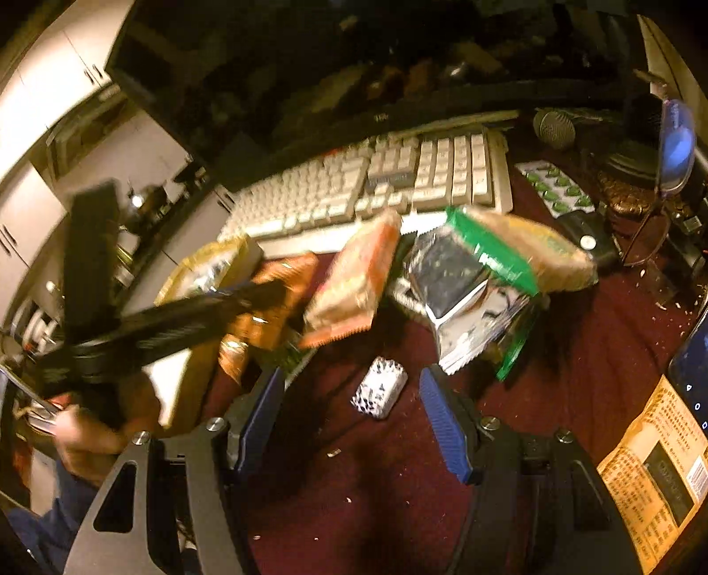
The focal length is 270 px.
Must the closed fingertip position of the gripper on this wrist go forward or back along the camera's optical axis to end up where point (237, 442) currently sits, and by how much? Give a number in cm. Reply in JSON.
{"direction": "back", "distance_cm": 6.6}

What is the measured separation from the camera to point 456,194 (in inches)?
8.30

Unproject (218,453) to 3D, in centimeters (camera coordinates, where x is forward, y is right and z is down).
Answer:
(5.8, -3.6, 4.1)

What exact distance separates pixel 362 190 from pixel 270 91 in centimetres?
20.3

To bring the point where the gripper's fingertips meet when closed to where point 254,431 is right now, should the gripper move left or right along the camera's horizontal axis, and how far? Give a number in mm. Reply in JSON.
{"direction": "left", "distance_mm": 31}

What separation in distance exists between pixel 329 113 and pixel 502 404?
0.370m

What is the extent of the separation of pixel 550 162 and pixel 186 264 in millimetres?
550

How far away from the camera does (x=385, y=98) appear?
26.5 cm

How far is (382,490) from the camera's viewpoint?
12.4 centimetres

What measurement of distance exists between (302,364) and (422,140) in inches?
10.66

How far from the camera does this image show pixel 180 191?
132.1 centimetres

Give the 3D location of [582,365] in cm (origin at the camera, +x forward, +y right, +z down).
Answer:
(10.7, 12.7, 3.7)

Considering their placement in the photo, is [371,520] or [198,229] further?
[198,229]

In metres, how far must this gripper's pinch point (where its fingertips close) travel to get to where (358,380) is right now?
0.053

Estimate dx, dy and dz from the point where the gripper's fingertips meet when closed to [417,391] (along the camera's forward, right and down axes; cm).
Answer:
(2.5, 3.8, 2.0)

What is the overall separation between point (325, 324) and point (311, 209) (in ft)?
0.619

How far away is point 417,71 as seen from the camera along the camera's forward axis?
0.220 metres

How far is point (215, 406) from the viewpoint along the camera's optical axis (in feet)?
0.755

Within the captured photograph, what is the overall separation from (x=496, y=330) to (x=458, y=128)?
0.254 meters

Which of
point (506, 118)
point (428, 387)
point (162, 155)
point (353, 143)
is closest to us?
point (428, 387)

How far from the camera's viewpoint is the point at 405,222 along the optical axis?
248mm

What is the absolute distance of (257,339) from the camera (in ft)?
0.597

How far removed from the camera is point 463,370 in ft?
0.483

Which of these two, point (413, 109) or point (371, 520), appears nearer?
point (371, 520)

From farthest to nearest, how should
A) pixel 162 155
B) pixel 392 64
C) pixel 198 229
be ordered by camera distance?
1. pixel 162 155
2. pixel 198 229
3. pixel 392 64

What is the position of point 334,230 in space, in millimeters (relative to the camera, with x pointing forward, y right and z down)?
(299, -20, -76)

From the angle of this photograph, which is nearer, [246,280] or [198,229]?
[246,280]
